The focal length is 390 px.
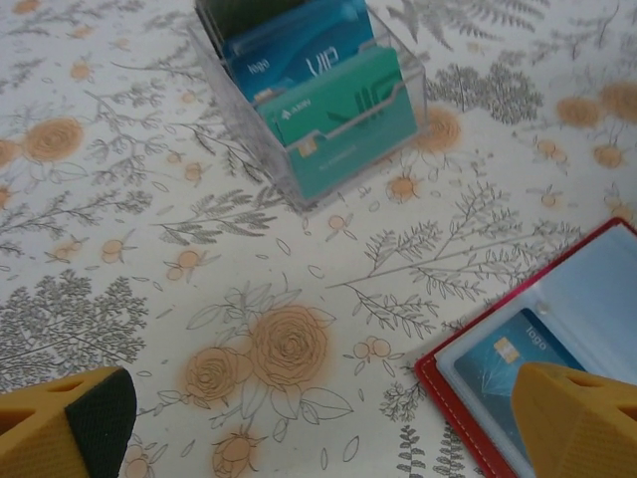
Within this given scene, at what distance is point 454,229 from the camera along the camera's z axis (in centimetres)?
23.4

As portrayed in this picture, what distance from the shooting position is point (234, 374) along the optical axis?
0.200m

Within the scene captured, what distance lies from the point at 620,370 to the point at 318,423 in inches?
5.92

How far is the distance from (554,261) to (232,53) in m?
0.216

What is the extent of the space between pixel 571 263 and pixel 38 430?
244 mm

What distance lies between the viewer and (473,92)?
28.3 cm

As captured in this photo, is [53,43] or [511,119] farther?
[53,43]

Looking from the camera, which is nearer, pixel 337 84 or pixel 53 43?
pixel 337 84

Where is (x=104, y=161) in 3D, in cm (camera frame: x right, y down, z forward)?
(-14.2, -5.2, 26.2)

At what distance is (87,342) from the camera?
20.9cm

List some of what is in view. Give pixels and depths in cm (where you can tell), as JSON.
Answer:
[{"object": "teal credit card", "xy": [520, 361]}, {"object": "card holder", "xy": [597, 300], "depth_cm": 20.6}, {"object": "clear box", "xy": [310, 90]}]

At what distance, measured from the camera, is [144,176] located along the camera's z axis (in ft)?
0.840

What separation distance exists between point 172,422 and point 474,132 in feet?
0.830

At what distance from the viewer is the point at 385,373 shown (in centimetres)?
19.9

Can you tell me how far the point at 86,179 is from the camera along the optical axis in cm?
25.6

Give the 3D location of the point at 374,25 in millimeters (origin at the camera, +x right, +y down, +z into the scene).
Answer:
(37, -131, 239)

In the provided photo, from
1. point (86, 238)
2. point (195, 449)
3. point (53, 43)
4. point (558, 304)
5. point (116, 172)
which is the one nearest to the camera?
point (195, 449)

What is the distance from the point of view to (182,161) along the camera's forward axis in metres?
0.261
